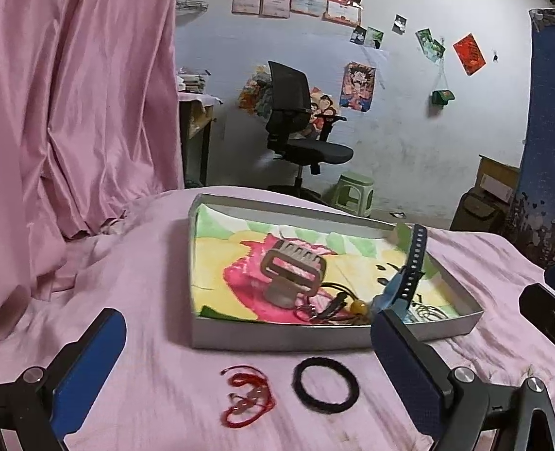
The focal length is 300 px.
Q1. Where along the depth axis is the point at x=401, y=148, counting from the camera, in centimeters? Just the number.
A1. 224.7

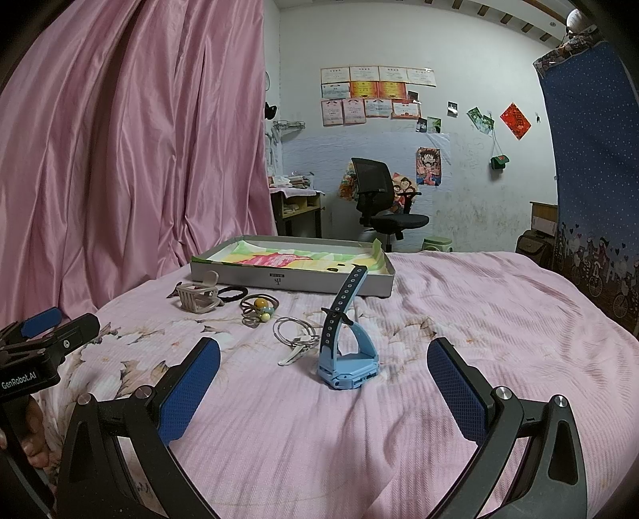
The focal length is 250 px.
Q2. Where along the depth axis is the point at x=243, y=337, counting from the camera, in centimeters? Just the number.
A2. 23.6

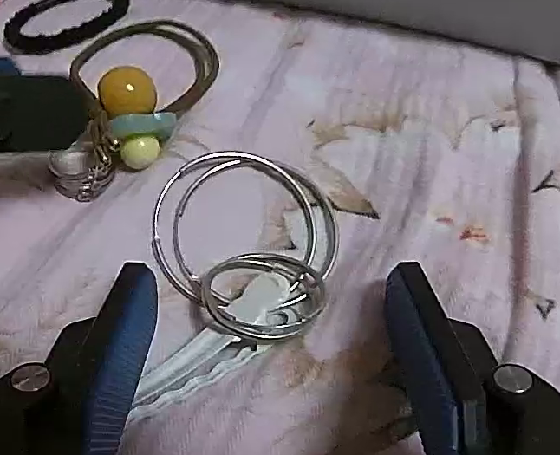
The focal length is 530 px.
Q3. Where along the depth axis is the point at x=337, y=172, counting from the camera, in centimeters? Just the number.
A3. 15.3

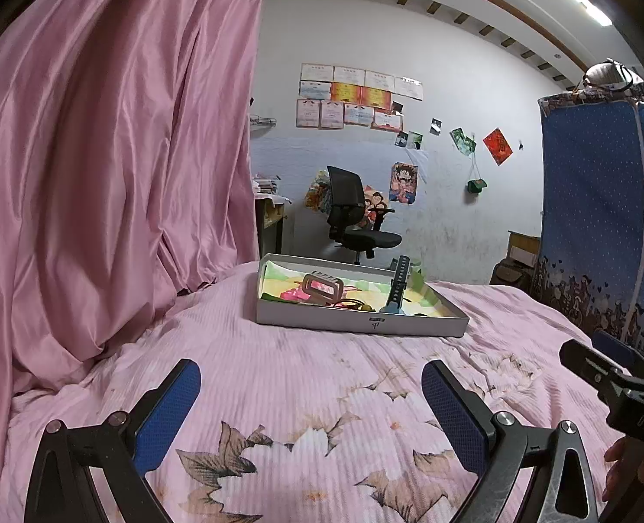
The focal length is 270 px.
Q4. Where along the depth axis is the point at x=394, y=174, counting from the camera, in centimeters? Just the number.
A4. 224.1

